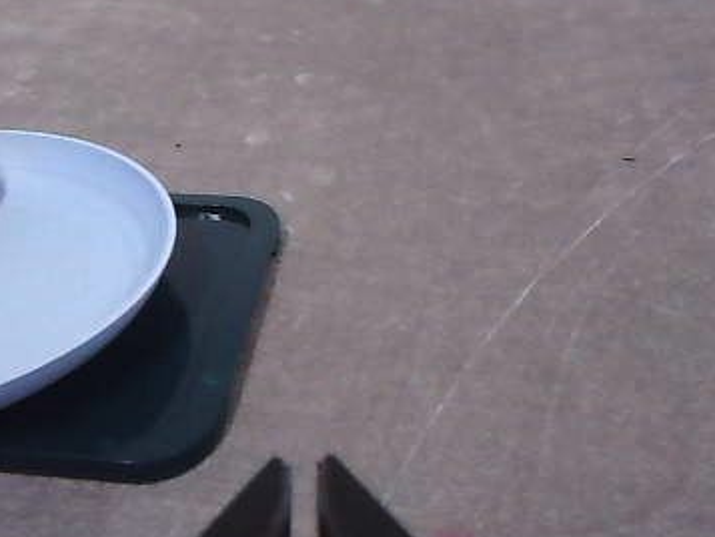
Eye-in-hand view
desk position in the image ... (603, 249)
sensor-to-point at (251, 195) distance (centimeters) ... 42
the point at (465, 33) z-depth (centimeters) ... 61
